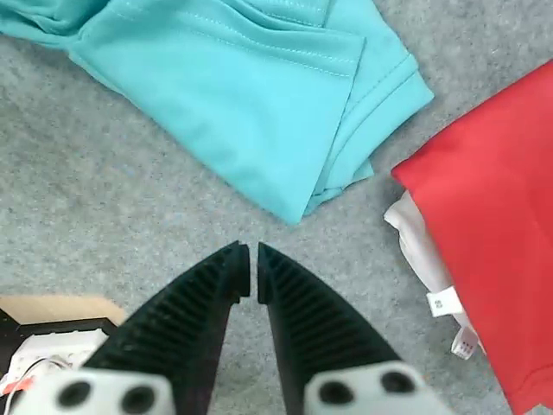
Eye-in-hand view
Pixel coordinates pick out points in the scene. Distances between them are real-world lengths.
The Euclidean distance from the spot at column 139, row 133 to the spot at column 450, row 12 measures 16.7cm.
The Euclidean distance from the spot at column 40, row 252 to the spot at column 292, row 279 measures 19.0cm.
The Euclidean distance from the spot at column 304, row 292 to the spot at column 264, row 72 measures 12.3cm.
Of the spot at column 40, row 252 and the spot at column 264, row 72, the one sitting further away is the spot at column 40, row 252.
Of the two, the spot at column 450, row 12 and the spot at column 292, row 279, the one nearest the camera is the spot at column 292, row 279.
From where the picture was taken, the spot at column 139, row 133 is about 21.0cm away.
